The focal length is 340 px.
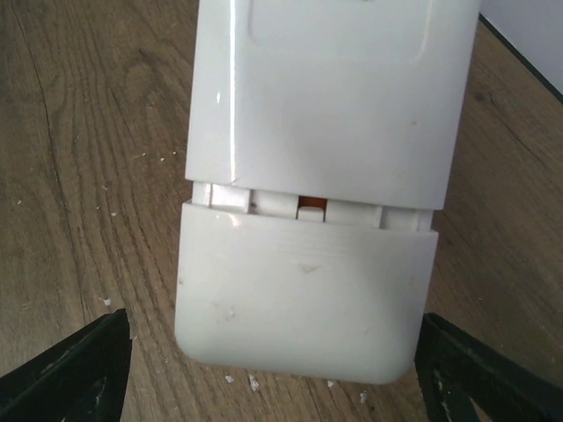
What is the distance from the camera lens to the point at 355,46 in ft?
0.201

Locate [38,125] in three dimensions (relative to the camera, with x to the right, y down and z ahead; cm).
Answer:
(-21.2, -7.5, 29.8)

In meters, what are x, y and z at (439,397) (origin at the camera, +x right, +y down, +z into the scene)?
(0.038, 0.045, 0.081)

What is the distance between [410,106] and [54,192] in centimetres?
29.2

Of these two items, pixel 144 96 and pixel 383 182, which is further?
pixel 144 96

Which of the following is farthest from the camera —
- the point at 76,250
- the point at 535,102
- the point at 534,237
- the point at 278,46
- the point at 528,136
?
the point at 535,102

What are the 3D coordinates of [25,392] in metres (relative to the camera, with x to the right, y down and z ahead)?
(-0.042, 0.030, 0.057)

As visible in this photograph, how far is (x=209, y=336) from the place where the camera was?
0.071 meters

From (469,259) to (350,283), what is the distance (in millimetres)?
263

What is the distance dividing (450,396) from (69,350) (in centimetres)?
8.6

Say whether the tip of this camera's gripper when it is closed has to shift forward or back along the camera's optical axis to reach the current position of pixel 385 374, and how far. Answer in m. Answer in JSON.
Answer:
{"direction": "back", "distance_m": 0.022}

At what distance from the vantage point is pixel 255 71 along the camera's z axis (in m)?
0.063

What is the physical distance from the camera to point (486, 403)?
0.063m

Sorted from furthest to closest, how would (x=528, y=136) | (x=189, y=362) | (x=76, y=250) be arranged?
(x=528, y=136), (x=76, y=250), (x=189, y=362)

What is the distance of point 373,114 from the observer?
2.48 inches

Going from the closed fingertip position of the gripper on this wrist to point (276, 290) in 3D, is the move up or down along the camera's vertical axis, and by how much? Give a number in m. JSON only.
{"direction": "up", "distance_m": 0.018}

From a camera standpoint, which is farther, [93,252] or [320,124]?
[93,252]

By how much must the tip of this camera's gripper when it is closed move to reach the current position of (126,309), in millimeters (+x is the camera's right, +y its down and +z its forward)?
(-110, 35, 145)

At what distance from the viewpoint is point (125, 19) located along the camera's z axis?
36.9cm

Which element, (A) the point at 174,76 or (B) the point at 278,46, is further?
(A) the point at 174,76

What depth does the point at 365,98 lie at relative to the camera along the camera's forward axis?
0.205ft

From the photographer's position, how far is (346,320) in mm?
71

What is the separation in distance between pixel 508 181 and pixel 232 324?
1.154 feet

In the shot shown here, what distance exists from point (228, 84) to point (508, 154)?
1.228 ft

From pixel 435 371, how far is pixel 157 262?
8.57 inches

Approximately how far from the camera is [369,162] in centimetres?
6.4

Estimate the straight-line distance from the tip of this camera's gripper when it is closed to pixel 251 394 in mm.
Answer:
158
